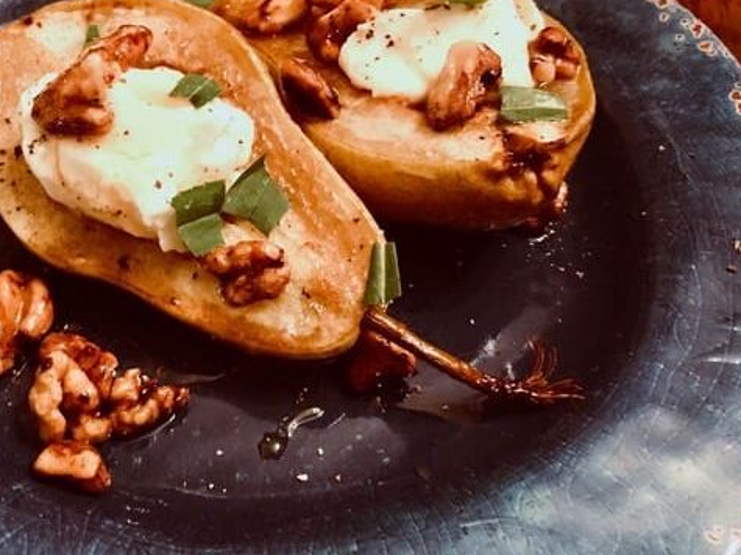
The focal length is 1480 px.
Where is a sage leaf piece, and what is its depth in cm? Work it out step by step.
Location: (256, 198)
Endpoints: (244, 172), (272, 229)
Apparent size = √((272 − 244)² + (229 − 172)²) = 64 px
Physical size ≈ 1.4 cm
Distance = focal length × physical size ÷ apparent size = 1480 × 1.4 ÷ 64 = 32.4 cm
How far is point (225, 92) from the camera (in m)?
0.327
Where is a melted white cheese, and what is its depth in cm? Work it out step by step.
Location: (138, 155)
Endpoints: (28, 167), (253, 139)
Apparent size = √((253 − 28)² + (167 − 139)²) = 227 px
Physical size ≈ 4.8 cm
Distance = focal length × physical size ÷ apparent size = 1480 × 4.8 ÷ 227 = 31.3 cm
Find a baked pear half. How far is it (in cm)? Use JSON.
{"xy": [159, 158], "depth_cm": 30.7}
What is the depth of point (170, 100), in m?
0.317
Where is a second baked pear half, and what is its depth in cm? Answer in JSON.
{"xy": [425, 88], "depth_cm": 32.1}
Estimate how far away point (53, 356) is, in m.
0.303
